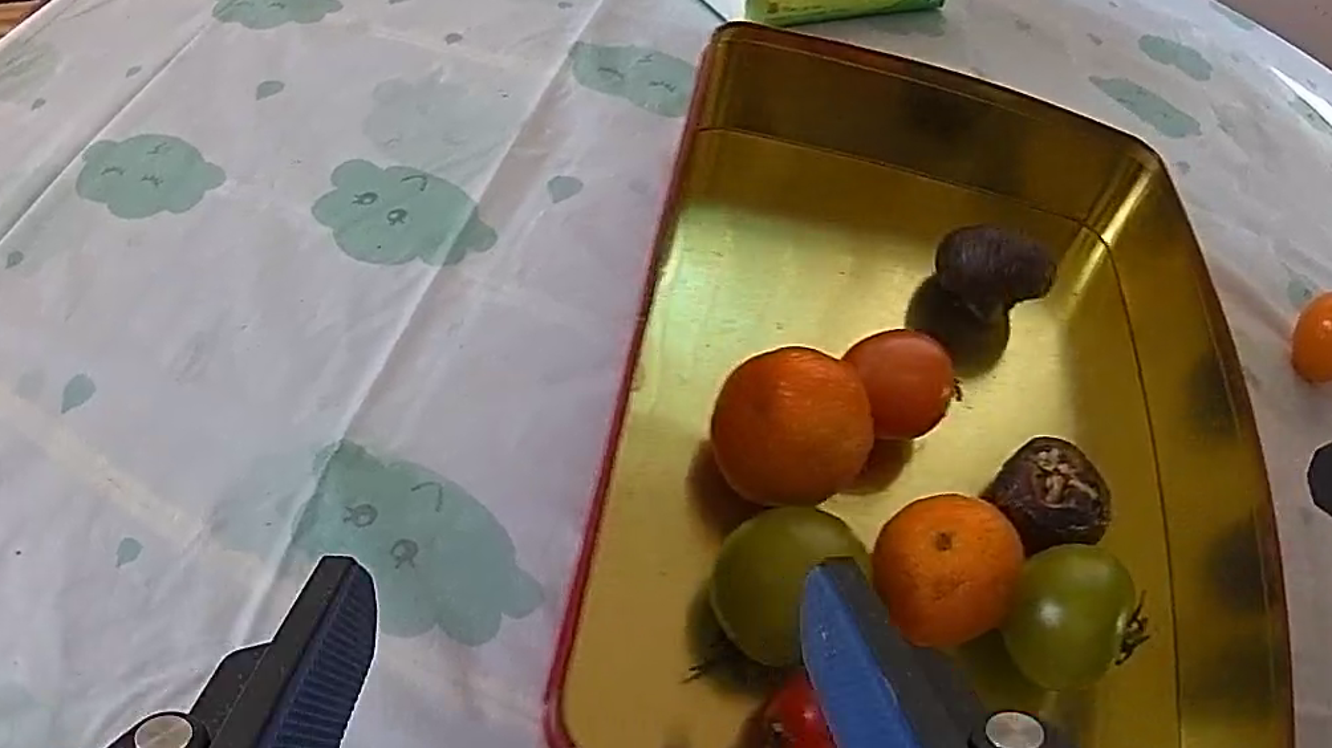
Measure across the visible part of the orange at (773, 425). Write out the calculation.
Actual span: about 4.0 cm
Edges: (710, 425), (872, 425)
Span in the image = 872 - 710 = 162 px
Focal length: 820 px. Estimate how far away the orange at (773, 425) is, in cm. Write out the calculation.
Depth = focal length * actual span / span in the image = 820 * 4.0 / 162 = 20.2 cm
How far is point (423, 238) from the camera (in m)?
0.256
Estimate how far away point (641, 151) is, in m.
0.287
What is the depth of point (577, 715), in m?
0.173
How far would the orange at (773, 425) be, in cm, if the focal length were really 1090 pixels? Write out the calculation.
Depth = focal length * actual span / span in the image = 1090 * 4.0 / 162 = 26.9 cm
